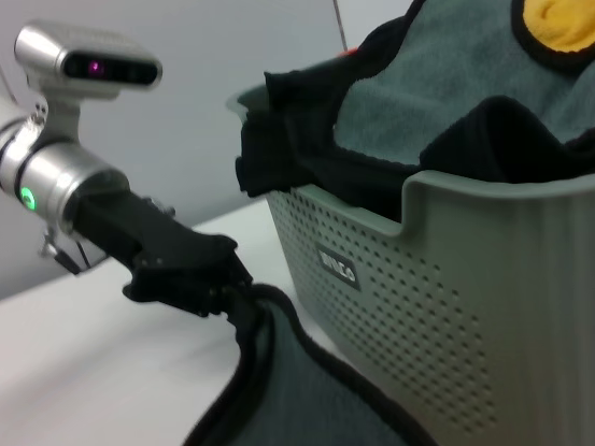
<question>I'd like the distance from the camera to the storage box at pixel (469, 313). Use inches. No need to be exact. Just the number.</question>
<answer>12</answer>
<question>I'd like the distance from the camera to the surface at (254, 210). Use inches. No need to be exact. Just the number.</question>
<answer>33</answer>
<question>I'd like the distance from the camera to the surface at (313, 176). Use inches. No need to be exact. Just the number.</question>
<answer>16</answer>
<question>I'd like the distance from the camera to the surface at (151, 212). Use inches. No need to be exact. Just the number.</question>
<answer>19</answer>
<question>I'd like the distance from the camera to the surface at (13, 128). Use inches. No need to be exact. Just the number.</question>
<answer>19</answer>
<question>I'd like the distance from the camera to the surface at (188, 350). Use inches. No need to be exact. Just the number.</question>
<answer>22</answer>
